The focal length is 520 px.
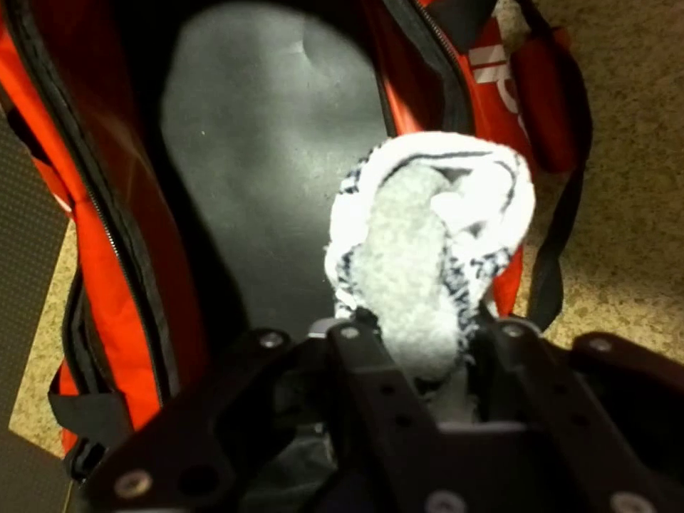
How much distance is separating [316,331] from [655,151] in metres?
0.38

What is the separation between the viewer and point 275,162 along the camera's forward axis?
18.05 inches

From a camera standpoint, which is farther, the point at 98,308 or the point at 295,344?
the point at 98,308

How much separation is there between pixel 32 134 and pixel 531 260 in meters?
0.36

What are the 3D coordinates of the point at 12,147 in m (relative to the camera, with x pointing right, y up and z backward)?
(-0.992, 0.330, -1.533)

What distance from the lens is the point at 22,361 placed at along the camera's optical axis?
5.403 feet

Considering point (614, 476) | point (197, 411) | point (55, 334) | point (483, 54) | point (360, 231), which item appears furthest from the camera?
point (55, 334)

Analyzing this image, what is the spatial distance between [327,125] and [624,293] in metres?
0.28

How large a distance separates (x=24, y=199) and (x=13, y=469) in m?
0.93

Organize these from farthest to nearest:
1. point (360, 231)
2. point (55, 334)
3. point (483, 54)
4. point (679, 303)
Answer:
point (55, 334), point (679, 303), point (483, 54), point (360, 231)

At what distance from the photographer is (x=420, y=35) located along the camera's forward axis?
282 millimetres

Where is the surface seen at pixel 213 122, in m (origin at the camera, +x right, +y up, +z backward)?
(-0.116, 0.121, -0.465)

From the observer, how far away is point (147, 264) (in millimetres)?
302

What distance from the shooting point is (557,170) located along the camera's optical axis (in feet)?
1.34

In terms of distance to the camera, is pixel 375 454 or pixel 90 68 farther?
pixel 90 68

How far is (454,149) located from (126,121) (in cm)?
35.7

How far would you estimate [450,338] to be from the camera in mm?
141

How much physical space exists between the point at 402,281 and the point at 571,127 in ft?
1.03

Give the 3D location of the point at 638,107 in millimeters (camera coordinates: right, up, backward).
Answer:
(224, 113, -408)

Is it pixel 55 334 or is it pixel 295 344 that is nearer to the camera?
pixel 295 344

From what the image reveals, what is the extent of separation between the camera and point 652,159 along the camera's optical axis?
0.41m

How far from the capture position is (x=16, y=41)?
11.39 inches

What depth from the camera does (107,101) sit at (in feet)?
1.31
